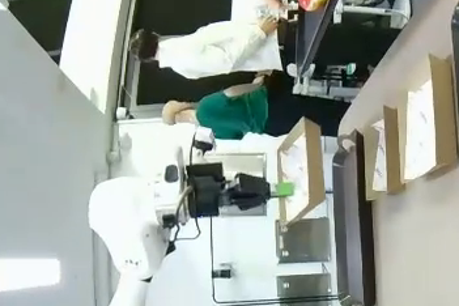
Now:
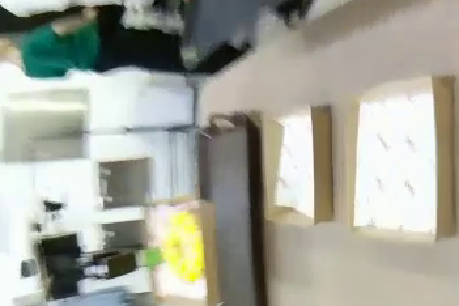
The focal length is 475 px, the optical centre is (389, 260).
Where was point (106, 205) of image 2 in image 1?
[282, 259]
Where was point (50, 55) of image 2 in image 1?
[224, 116]
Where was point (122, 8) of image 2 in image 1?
[291, 78]
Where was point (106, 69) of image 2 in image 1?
[279, 133]
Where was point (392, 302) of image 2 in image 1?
[433, 235]
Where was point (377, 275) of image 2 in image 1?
[425, 218]
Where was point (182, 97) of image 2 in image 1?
hidden
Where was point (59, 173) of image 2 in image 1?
[239, 227]
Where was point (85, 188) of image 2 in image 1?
[264, 242]
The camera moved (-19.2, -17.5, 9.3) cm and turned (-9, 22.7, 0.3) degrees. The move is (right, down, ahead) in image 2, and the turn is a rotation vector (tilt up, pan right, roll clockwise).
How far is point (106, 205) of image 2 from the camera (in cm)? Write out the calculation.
Same point in image 1: (282, 259)
Lens distortion: too large to triangulate
Estimated depth ≈ 337.8 cm
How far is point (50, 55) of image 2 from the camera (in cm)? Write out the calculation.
Same point in image 1: (224, 116)
Lens distortion: too large to triangulate
Estimated depth ≈ 180.3 cm
